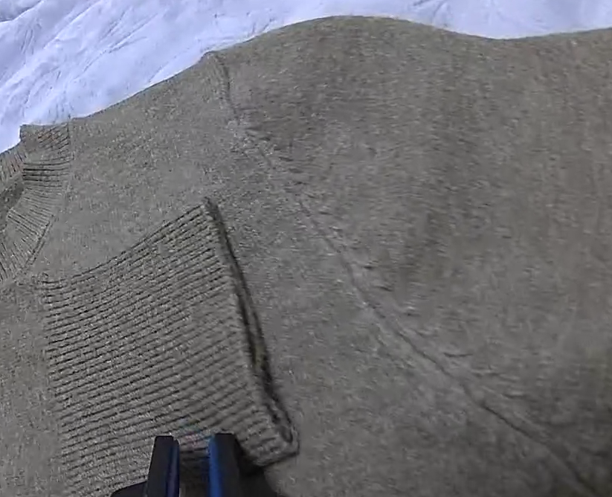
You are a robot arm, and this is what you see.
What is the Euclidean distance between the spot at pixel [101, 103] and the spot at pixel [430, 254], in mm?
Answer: 166 mm
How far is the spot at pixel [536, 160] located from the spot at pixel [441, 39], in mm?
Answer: 58 mm
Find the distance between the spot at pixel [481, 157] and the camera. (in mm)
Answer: 115 mm
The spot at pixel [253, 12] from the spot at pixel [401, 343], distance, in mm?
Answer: 163 mm
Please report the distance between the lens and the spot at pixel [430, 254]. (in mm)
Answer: 107 mm
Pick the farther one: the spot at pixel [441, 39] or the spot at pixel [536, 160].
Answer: The spot at pixel [441, 39]
